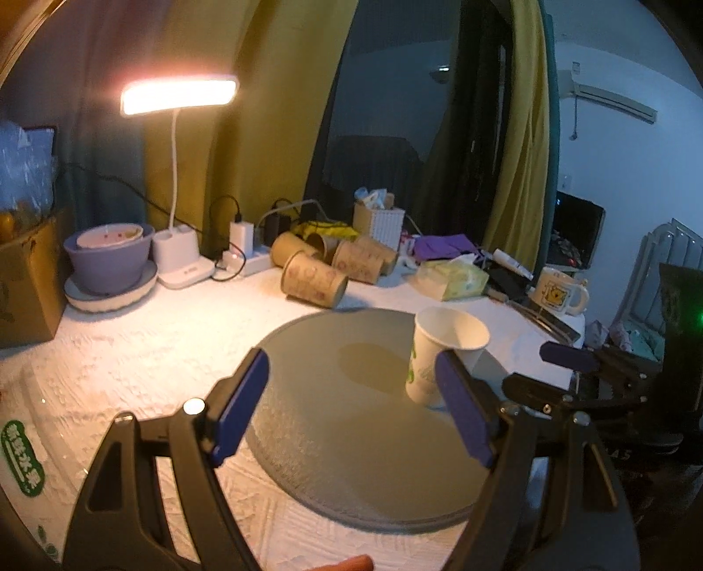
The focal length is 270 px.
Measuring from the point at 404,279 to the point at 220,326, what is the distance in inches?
14.33

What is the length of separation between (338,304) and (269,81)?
424mm

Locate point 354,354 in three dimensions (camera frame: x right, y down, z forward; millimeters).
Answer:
(6, 81, 304)

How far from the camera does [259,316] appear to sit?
350 millimetres

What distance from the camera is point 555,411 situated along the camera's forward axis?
10.4 cm

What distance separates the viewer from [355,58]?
21.34 inches

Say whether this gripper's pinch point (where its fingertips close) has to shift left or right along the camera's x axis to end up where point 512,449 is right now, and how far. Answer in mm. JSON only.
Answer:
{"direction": "right", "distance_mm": 45}

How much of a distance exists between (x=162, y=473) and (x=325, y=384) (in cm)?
17.6

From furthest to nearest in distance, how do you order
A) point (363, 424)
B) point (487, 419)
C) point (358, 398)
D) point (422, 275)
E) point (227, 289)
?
1. point (422, 275)
2. point (227, 289)
3. point (358, 398)
4. point (363, 424)
5. point (487, 419)

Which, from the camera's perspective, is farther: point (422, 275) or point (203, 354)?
point (422, 275)

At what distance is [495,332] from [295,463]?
1.190 ft

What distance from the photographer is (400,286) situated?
0.513m

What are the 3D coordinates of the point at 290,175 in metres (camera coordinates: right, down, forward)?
(-0.124, -0.224, 0.518)

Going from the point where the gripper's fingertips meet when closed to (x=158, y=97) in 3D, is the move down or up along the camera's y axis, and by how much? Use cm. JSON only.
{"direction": "up", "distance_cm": 24.8}

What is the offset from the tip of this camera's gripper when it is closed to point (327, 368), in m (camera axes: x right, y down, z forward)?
(-0.023, 0.054, 0.144)

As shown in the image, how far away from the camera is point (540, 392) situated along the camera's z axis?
12.2cm

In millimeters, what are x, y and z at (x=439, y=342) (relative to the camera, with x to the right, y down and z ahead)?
(71, 47, 202)

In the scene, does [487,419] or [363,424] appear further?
[363,424]

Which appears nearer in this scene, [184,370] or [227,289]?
[184,370]

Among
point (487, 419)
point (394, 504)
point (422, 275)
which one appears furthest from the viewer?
point (422, 275)

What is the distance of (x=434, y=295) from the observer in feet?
1.564

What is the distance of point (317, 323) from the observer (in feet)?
1.151

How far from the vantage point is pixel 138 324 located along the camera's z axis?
0.865 feet

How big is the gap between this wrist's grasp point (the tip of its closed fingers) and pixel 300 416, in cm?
12.1

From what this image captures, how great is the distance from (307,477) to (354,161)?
0.736 m

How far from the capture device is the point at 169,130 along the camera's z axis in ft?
0.988

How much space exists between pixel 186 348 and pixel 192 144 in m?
0.323
